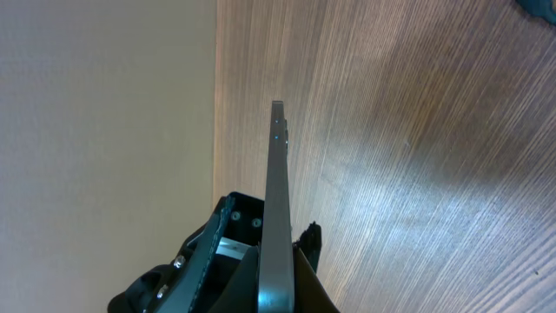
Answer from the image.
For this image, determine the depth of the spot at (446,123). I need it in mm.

271

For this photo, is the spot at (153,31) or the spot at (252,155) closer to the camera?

spot at (153,31)

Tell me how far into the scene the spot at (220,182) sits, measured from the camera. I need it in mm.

660

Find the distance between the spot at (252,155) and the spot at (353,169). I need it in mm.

218

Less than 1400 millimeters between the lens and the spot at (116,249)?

yes

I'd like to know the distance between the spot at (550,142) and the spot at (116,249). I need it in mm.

680

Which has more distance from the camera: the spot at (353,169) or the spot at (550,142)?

spot at (353,169)

